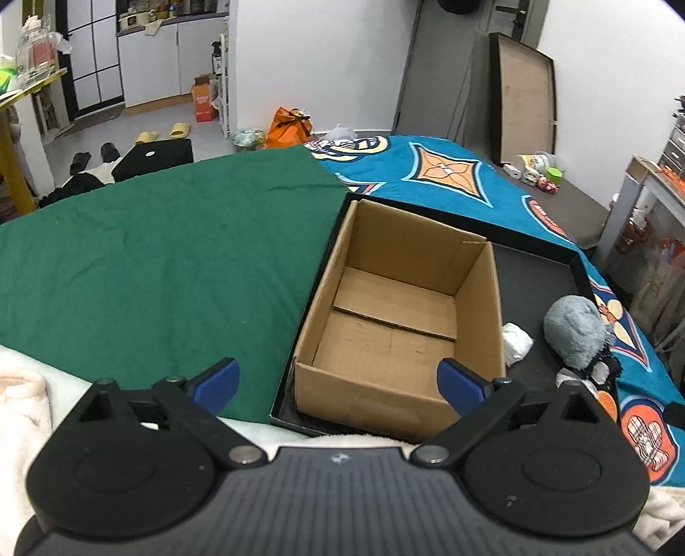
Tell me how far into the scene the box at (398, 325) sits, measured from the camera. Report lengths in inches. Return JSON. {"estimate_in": 13.3}
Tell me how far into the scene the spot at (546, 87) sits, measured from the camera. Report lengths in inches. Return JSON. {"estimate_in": 30.6}
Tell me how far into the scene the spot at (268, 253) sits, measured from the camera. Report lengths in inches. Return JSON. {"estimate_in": 16.6}
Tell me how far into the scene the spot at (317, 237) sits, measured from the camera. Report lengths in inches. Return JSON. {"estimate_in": 17.9}
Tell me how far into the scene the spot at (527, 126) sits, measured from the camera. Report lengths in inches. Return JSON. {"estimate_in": 31.6}
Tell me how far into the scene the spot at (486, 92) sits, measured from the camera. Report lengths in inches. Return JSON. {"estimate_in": 28.2}
